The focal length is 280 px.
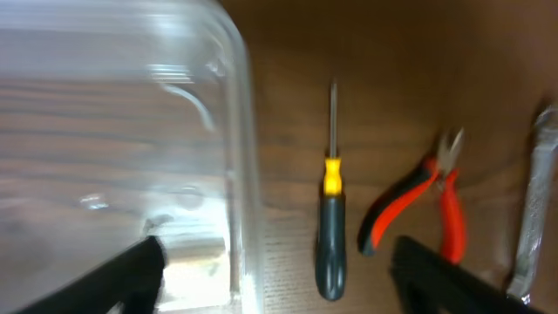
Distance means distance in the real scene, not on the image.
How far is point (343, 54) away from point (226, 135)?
0.096m

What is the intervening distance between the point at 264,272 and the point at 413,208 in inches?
4.78

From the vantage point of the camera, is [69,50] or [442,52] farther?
[442,52]

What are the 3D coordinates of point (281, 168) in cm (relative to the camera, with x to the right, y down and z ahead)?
(0.3, 0.9, 19.6)

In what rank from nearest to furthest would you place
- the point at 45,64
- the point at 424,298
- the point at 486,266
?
the point at 424,298 < the point at 45,64 < the point at 486,266

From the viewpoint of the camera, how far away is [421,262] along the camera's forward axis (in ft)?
0.257

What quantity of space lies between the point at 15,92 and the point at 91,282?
0.561 feet

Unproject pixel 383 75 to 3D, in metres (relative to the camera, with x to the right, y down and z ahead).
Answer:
(0.074, -0.056, 0.196)

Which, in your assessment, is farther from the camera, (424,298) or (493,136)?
(493,136)

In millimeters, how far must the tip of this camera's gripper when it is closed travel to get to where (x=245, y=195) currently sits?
104

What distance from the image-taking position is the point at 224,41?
181 mm

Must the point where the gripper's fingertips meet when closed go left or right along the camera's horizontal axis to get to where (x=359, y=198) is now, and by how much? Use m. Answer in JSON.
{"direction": "right", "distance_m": 0.061}

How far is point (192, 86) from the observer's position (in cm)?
18.2

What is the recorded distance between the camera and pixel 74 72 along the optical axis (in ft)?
0.565

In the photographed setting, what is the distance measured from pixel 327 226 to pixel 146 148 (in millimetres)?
130

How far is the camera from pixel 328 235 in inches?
7.53

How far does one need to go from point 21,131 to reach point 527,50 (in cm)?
35.0

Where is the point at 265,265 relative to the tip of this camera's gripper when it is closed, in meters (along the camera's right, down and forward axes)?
(-0.008, 0.045, 0.110)

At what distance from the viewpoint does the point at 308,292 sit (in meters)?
0.212

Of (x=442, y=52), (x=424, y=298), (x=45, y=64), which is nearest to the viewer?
(x=424, y=298)

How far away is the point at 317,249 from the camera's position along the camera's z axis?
0.654 ft

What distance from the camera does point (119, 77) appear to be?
0.176m

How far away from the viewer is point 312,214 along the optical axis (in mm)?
204

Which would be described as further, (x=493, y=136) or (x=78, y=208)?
(x=493, y=136)

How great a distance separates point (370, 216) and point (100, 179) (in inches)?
7.36

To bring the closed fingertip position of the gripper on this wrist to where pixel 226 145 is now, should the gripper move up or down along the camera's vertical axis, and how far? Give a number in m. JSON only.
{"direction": "up", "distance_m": 0.042}

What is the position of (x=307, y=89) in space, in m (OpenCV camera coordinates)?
(0.021, -0.045, 0.191)
